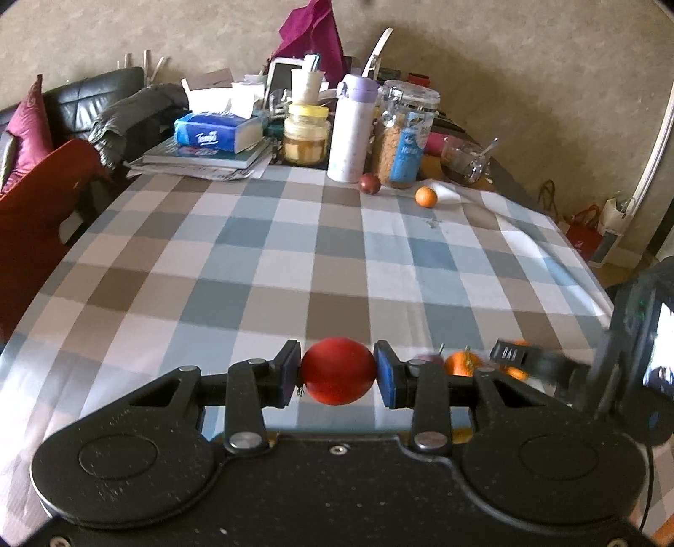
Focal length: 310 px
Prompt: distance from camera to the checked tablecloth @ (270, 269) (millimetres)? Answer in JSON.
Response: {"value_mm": 347}

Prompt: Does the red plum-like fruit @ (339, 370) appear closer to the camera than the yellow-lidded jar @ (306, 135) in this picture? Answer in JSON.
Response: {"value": true}

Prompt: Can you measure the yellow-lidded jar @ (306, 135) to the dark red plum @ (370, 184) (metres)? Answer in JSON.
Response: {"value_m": 0.156}

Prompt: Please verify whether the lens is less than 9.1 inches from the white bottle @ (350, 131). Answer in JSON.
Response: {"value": false}

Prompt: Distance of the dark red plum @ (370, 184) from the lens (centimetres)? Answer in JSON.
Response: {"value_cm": 49.6}

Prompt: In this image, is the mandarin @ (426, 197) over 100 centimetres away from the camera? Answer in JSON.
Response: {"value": false}

